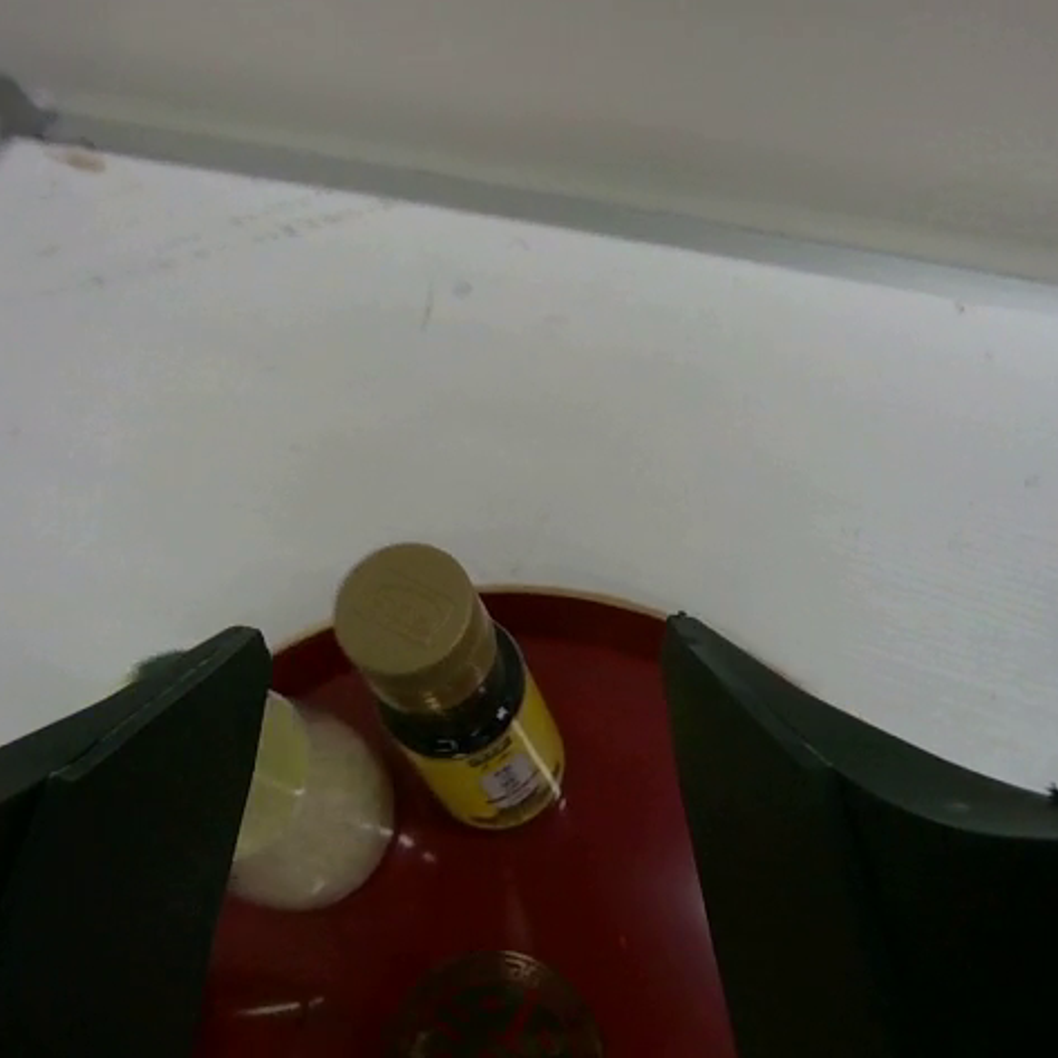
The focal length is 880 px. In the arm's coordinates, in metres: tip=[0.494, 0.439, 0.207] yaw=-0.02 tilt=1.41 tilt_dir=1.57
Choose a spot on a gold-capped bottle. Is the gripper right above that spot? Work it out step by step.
Gold-capped bottle: pixel (446, 672)
Going straight down, the gripper lands at: (518, 769)
Gap right in the image ≈ -0.006 m
Gap up in the image ≈ 0.004 m
Image right, in the arm's axes = (cos(yaw), sin(yaw)) = (cos(-0.02), sin(-0.02)) = (1.000, -0.020)
Image up, in the arm's axes = (-sin(yaw), cos(yaw)) = (0.020, 1.000)
Move = gap right * image right + gap up * image up = -0.006 * (1.000, -0.020) + 0.004 * (0.020, 1.000) = (-0.006, 0.004) m
Goal = tip + move = (0.494, 0.439) + (-0.006, 0.004) = (0.488, 0.443) m
Length of the move = sqrt((-0.006)^2 + 0.004^2) = 0.007 m
Lined up (within 0.02 m)? 0.007 < 0.02, so yes
